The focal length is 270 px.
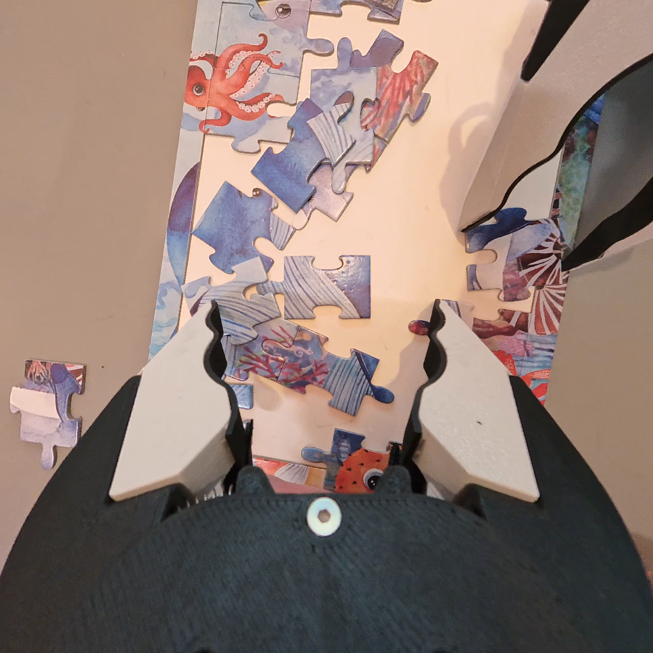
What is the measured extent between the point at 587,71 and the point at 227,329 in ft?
0.545

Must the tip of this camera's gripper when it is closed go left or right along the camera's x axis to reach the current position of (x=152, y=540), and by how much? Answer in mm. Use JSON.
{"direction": "left", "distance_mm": 30}

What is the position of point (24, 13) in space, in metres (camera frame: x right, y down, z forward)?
(-0.164, -0.170, 0.149)

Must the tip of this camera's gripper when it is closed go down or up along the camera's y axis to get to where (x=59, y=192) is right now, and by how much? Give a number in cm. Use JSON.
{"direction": "up", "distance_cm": 5.8}

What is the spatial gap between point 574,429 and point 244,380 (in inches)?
7.09

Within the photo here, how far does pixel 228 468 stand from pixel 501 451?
67 millimetres

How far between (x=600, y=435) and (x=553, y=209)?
4.83 inches

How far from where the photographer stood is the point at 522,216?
145mm

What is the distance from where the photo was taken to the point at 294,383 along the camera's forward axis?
0.495 feet

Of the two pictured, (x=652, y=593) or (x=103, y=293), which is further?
(x=103, y=293)

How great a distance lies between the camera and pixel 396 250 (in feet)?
0.485

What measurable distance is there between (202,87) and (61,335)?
6.19 inches

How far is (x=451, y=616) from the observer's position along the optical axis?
3.9cm

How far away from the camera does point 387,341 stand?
0.490 feet

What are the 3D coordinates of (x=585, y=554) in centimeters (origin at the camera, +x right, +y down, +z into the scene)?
(4.5, 4.0, 4.8)

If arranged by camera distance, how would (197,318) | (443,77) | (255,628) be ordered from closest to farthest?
1. (255,628)
2. (197,318)
3. (443,77)

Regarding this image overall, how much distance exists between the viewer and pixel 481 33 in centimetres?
14.2

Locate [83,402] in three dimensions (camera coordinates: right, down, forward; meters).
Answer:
(-0.138, 0.043, 0.156)

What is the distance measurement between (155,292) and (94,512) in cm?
12.3

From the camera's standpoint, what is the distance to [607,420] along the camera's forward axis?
146mm

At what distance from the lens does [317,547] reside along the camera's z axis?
46 millimetres

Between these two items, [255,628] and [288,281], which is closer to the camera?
[255,628]

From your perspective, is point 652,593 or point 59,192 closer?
point 652,593

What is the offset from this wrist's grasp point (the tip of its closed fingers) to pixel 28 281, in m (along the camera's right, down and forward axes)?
(-0.167, -0.010, 0.002)

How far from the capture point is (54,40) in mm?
149

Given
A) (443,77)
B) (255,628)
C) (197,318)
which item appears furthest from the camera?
(443,77)

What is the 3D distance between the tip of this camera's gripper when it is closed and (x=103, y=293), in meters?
0.124
